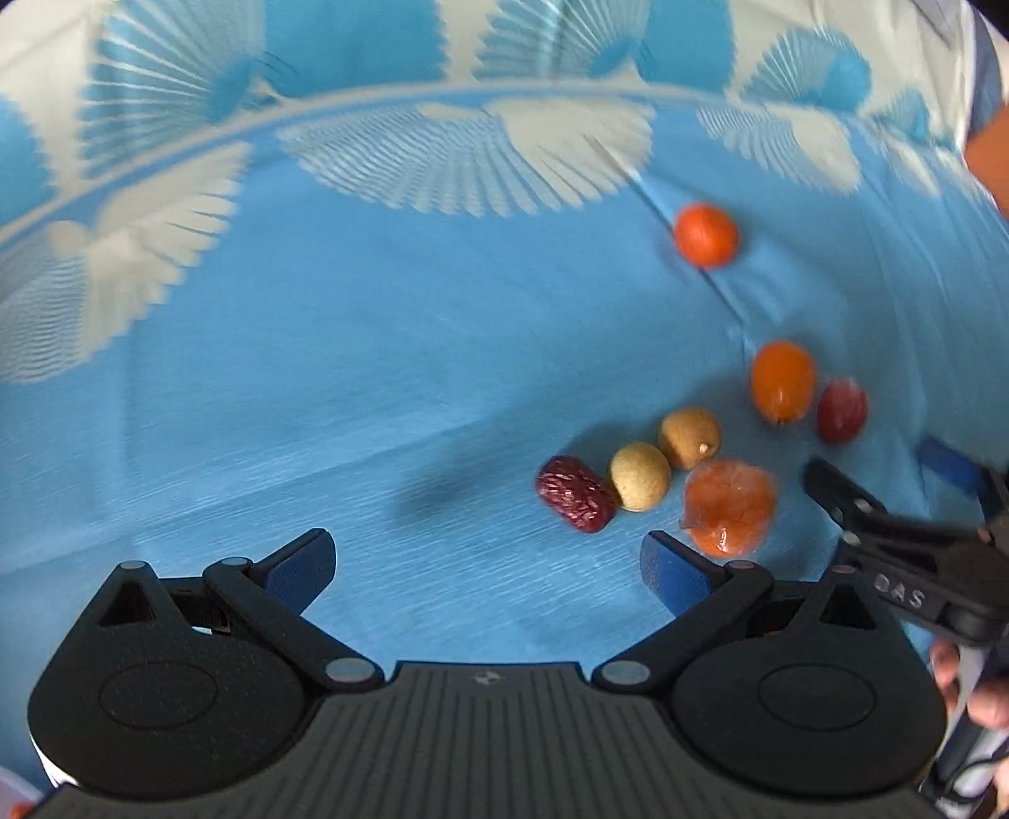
If you cut the photo vertically between the wrapped red fruit @ (841, 411) and the red date, would the red date be on the left-hand piece?
Answer:
Yes.
Explaining to a person looking back at the camera: is the red date on their right or left relative to the wrapped orange fruit @ (729, 505)?
Answer:
Right.
